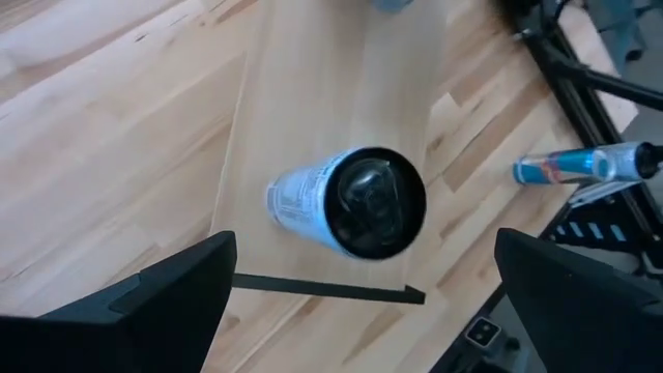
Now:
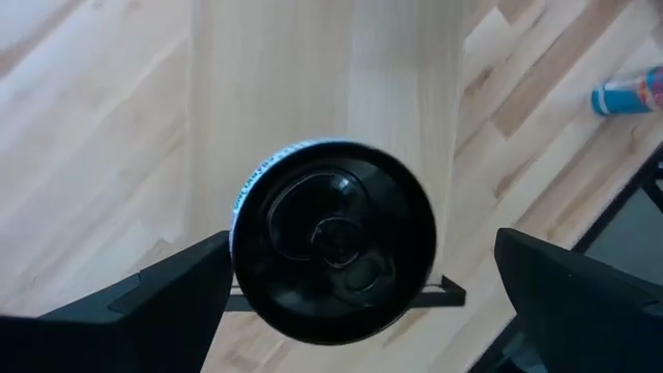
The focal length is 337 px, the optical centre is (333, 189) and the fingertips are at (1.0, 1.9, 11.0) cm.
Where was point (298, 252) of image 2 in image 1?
[354, 207]
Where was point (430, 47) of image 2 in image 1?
[409, 112]
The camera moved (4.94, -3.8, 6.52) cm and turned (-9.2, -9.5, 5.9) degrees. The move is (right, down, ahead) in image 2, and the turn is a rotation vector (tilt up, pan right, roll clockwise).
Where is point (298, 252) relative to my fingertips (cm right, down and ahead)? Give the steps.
In image 1: (354, 207)
Lens distortion: small
Without the rotation = (354, 207) rotated by (9.2, 9.5, -5.9) degrees = (410, 147)
Shift in x = 410 − 298 = 112 px
Pixels from centre = 410 − 333 = 77 px
Depth = (focal length × move right − pixels from centre × move ahead) ÷ shift = (337 × 4.94 − 77 × 6.52) ÷ 112 = (1664.78 − 502.04) ÷ 112 = 1162.74 ÷ 112 = 10.4 cm
Right of the camera = (x − centre x) × depth ÷ focal length = (298 − 333) × 10.4 ÷ 337 = -1.1 cm
Down from the camera = (y − centre y) × depth ÷ focal length = (252 − 189) × 10.4 ÷ 337 = 1.9 cm
From the fingertips = (right, down, depth) − fingertips = (-1.1, 1.9, 10.4) − (1.0, 1.9, 11.0) = (-2.1, 0.0, -0.6) cm
Would closing now pinch that exact spot? maybe
